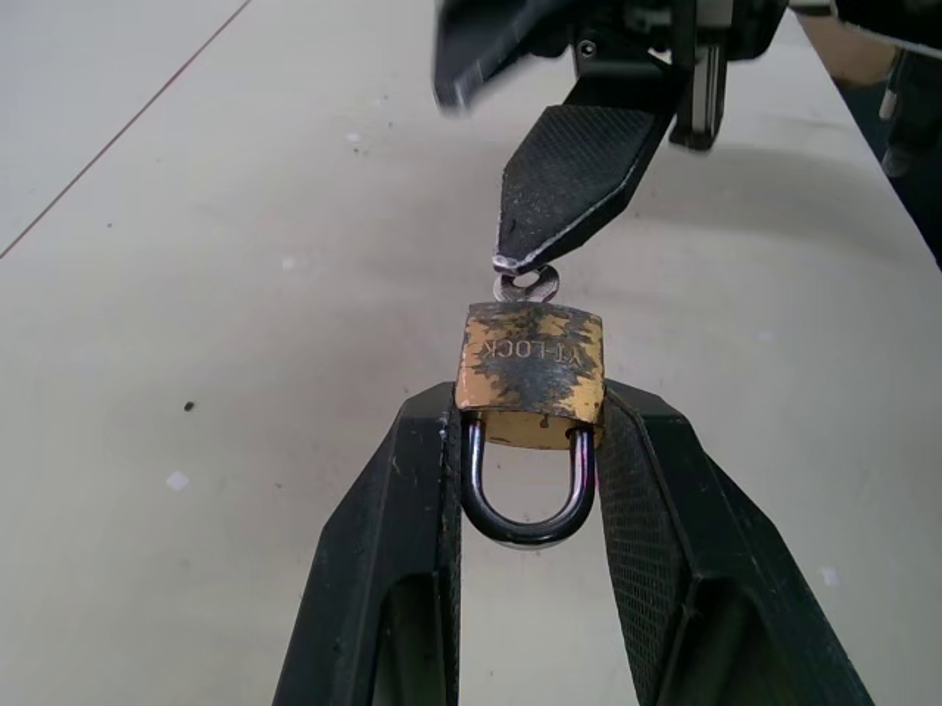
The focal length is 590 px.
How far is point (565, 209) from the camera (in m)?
0.117
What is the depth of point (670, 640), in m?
0.065
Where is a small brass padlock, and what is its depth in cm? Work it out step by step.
Position in the image: (532, 374)
Opposite edges: (529, 300), (529, 544)
Apparent span = 544 - 300 = 244 px
Actual span: about 3.8 cm
Distance from the camera = focal length * actual span / apparent span = 590 * 3.8 / 244 = 9.2 cm
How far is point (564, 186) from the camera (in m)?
0.121
